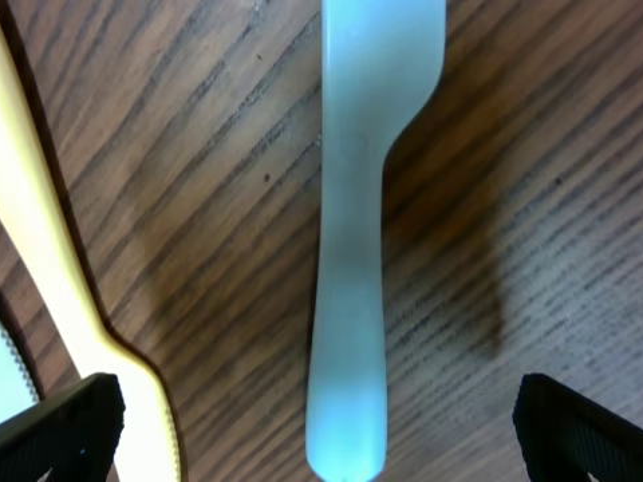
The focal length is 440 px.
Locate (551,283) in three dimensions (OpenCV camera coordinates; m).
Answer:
(0.052, 0.010, 0.100)

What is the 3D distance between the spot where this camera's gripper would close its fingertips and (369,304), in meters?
0.026

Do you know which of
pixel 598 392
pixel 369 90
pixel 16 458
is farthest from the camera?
pixel 598 392

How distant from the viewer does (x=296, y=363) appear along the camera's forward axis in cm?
11.6

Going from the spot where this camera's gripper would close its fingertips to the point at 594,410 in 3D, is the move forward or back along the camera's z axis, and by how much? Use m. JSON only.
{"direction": "back", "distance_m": 0.020}

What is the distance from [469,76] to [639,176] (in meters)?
0.041

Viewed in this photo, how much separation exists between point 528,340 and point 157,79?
0.342 ft

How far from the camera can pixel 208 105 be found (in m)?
0.093

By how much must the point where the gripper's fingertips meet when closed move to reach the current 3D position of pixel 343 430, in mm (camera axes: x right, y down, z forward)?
(8, 15, 19)

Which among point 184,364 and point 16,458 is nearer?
point 16,458

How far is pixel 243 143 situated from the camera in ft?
0.312

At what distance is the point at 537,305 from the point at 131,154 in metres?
0.100

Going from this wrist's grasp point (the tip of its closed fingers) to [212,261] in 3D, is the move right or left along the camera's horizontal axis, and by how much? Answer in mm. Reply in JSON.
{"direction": "left", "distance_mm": 25}

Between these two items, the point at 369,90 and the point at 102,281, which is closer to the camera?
the point at 369,90

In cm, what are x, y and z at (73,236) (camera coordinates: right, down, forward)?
(-6.3, -0.1, 10.8)

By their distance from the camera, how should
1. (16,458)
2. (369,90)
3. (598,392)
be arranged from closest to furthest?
(16,458)
(369,90)
(598,392)

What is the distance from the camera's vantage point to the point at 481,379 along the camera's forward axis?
111 millimetres

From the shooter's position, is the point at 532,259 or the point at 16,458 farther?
the point at 532,259

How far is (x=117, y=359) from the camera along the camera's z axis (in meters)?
0.120

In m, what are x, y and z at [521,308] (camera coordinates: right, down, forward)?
(0.047, 0.016, 0.103)

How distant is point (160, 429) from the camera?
0.420ft

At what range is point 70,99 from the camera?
0.095 metres

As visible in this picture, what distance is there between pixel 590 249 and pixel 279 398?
0.086 metres

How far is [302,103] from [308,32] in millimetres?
14

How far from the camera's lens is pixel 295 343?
114 mm

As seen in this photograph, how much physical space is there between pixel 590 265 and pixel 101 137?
114 mm

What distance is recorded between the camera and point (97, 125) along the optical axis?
0.097m
